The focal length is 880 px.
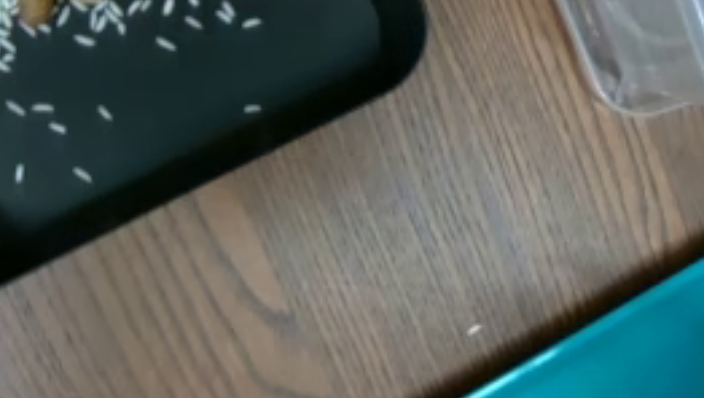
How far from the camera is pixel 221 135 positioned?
1.085 feet

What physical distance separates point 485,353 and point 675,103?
0.129m

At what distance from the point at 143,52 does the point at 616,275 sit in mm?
205

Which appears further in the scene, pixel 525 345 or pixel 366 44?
pixel 525 345

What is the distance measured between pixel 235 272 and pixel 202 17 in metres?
0.095

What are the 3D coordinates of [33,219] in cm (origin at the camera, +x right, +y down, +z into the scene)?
(-11.0, 0.7, 32.8)

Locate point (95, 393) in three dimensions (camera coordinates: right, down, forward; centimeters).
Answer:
(-9.2, 7.1, 34.2)

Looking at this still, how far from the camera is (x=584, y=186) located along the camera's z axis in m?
0.349

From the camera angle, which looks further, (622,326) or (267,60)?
(622,326)

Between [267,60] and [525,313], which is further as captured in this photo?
[525,313]

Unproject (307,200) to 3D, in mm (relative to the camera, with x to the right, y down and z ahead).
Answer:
(-15, 0, 339)

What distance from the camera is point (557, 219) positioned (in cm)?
35.0

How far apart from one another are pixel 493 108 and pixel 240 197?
102 mm

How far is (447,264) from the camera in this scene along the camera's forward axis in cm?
34.8

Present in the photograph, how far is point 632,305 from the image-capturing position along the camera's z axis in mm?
350

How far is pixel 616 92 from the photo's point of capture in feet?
1.128

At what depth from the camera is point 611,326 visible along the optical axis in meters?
0.353

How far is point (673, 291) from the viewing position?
0.355 m

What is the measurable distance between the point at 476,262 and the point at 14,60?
0.599 ft

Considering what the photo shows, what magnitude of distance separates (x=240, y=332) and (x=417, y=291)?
69 millimetres

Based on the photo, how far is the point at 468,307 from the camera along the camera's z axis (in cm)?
35.2
